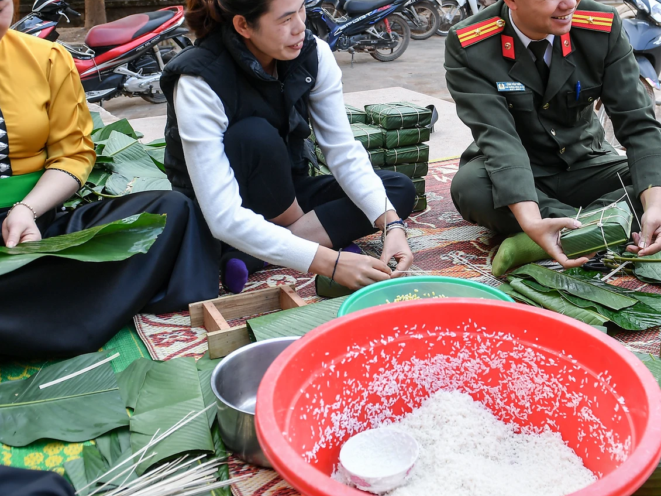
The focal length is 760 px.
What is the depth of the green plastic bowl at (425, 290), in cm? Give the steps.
Opposite edges: (337, 310), (511, 297)
Physical size ≈ 38.3 cm
Size in the image = sqrt((511 - 337)^2 + (310 - 297)^2) = 174 px
Depth = focal length * physical size / size in the image = 760 * 38.3 / 174 = 167.3 cm
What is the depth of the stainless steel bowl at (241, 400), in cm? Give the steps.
Opposite edges: (288, 336), (260, 466)
Physical size ≈ 26.2 cm
Size in the image = sqrt((288 - 260)^2 + (466 - 336)^2) = 133 px
Depth = focal length * physical size / size in the image = 760 * 26.2 / 133 = 149.7 cm
